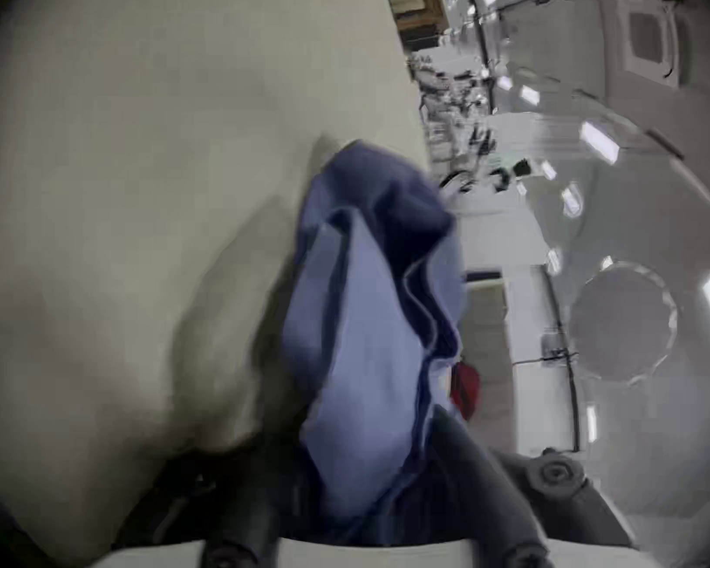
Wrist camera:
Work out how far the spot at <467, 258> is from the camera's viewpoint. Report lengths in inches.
118.4 inches
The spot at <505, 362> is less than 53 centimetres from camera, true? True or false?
False
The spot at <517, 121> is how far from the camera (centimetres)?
394.2 centimetres
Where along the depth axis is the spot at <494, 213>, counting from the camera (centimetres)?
319.4 centimetres
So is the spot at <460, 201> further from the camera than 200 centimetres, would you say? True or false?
True
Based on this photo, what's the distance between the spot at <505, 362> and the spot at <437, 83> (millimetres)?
3594 millimetres
